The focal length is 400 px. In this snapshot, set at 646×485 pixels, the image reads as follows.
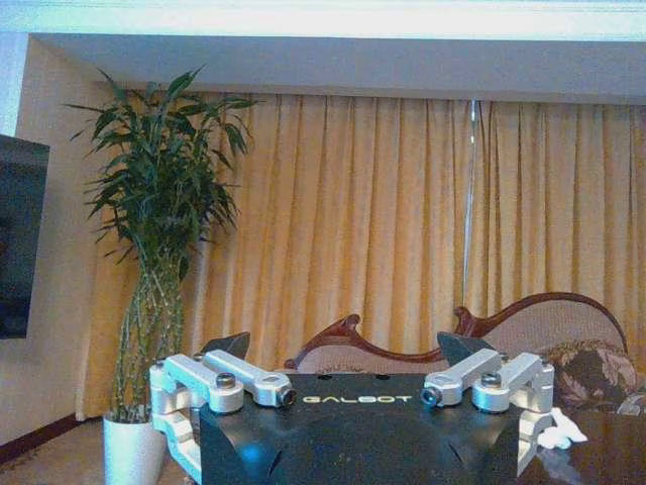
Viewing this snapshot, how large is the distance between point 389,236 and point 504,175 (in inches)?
34.07

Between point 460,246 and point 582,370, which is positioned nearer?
point 582,370

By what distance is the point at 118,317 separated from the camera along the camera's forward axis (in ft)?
8.709

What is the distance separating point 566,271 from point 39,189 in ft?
9.939

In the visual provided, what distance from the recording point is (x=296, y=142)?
2702mm

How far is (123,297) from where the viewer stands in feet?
8.816

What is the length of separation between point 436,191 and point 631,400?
1515mm

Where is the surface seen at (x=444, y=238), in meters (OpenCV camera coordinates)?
(0.769, -0.057, 2.556)

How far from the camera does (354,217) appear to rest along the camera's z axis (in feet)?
8.602

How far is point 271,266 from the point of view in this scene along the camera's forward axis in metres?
2.635

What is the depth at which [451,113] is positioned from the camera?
2.648m

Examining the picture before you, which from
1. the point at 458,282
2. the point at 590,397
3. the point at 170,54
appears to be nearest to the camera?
the point at 590,397

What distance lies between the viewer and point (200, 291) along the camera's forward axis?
103.49 inches

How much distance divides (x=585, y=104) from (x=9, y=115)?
3432mm

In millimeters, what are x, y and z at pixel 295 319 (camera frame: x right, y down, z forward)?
(-194, 468, 2585)

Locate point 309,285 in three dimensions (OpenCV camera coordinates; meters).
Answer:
(-0.103, 0.247, 2.611)

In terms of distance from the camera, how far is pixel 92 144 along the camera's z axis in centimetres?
258.3

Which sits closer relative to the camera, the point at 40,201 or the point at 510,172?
the point at 40,201

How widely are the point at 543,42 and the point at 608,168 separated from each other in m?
1.125

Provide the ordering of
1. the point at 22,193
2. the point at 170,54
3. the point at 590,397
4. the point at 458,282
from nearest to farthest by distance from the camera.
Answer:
the point at 590,397, the point at 22,193, the point at 170,54, the point at 458,282

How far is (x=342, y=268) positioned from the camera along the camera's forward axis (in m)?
2.585

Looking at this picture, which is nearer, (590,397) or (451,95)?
(590,397)

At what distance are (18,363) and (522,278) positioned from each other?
9.847ft
